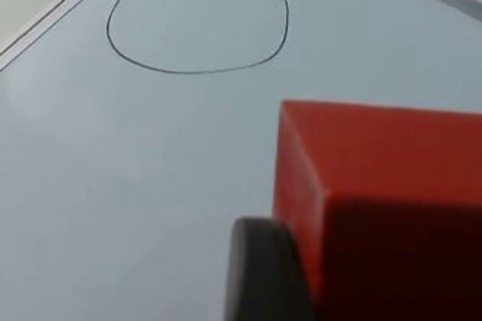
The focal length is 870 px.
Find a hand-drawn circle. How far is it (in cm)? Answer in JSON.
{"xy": [202, 13], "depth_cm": 65.6}
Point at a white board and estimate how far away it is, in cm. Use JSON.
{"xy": [51, 231], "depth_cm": 54.0}
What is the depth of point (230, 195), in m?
0.558
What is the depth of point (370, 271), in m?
0.093
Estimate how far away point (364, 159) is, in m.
0.100
